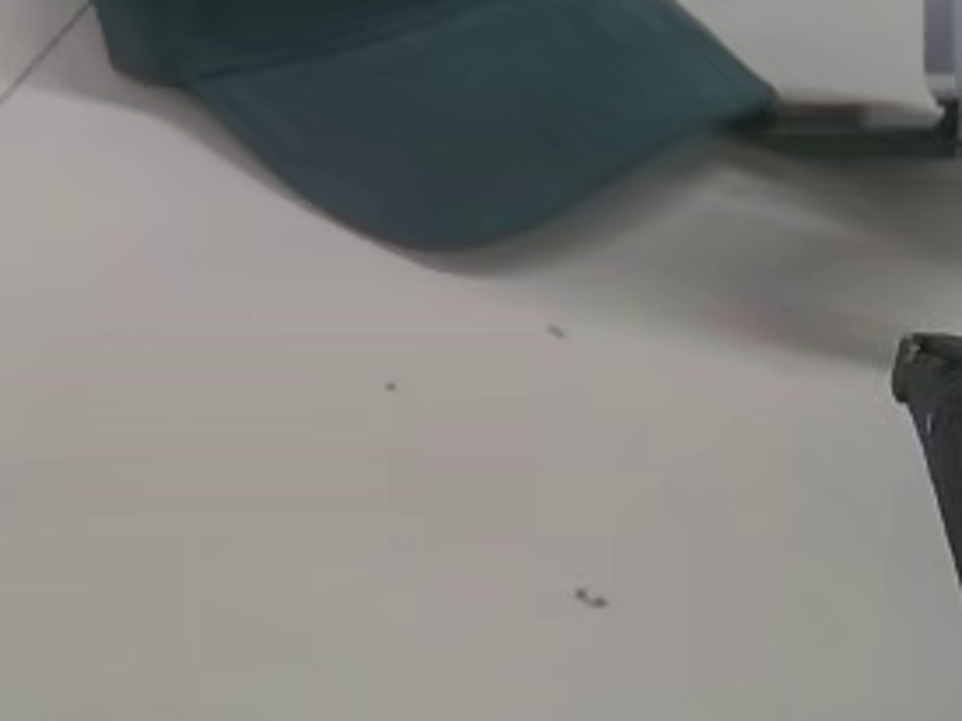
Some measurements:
**If I'm looking through this camera, how far away is the brim, in cm? Roughly is fine. Return JSON.**
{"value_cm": 40}

**Looking at this picture, how long is the brim, in cm? Roughly is fine. Return JSON.**
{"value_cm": 14}

